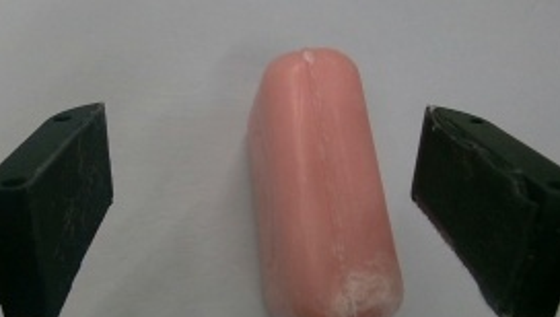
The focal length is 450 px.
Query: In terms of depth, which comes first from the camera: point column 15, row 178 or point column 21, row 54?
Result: Point column 15, row 178.
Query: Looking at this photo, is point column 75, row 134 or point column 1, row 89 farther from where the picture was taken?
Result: Point column 1, row 89.
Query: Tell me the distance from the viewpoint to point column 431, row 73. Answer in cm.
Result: 20.0 cm.
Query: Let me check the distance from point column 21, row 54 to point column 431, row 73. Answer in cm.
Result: 17.3 cm.
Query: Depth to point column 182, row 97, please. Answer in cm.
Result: 17.7 cm.
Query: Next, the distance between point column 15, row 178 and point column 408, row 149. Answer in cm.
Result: 15.1 cm.
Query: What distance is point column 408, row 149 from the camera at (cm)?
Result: 18.7 cm.
